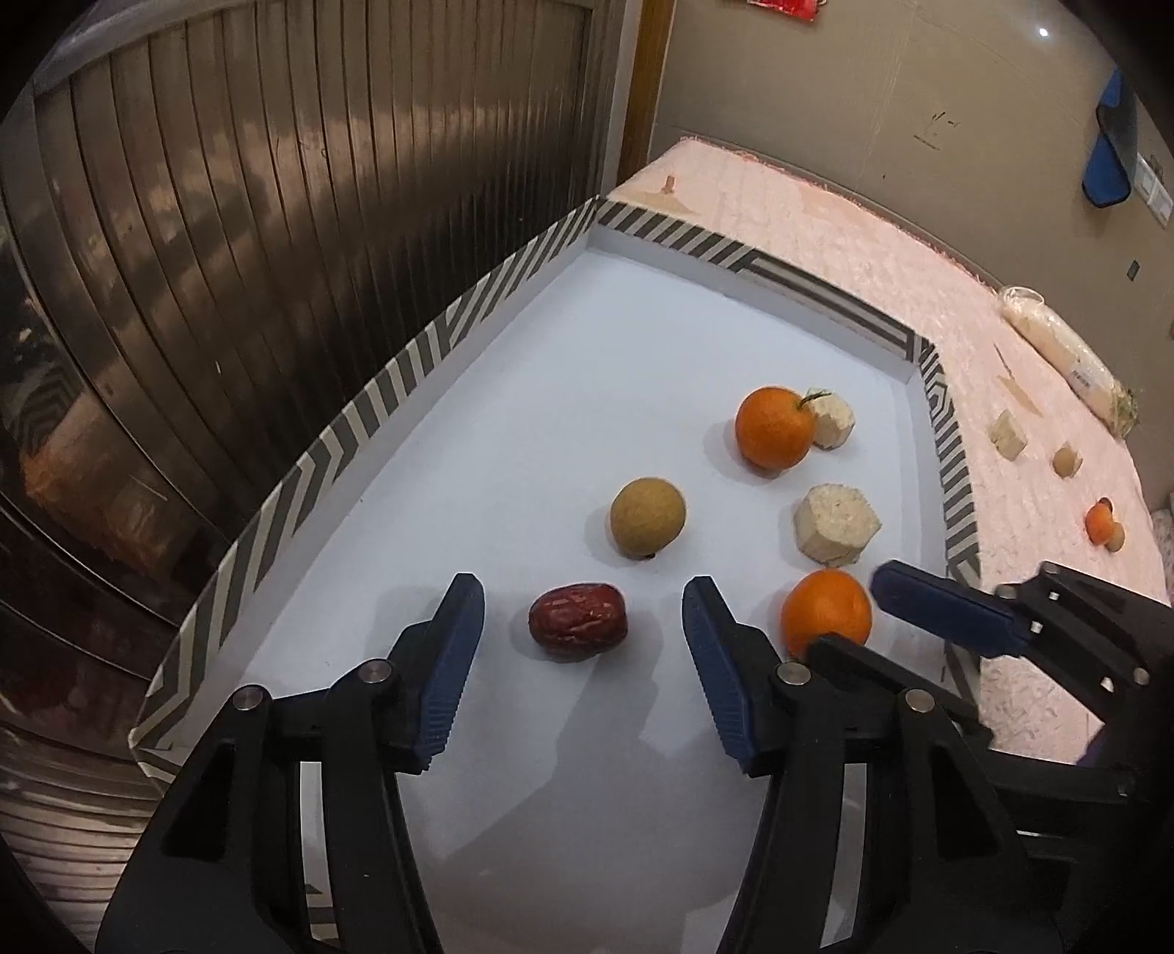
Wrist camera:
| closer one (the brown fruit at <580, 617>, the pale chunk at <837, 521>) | the brown fruit |
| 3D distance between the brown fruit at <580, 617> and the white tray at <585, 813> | 6 cm |
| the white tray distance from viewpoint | 10 cm |
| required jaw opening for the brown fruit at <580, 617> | 3 cm |
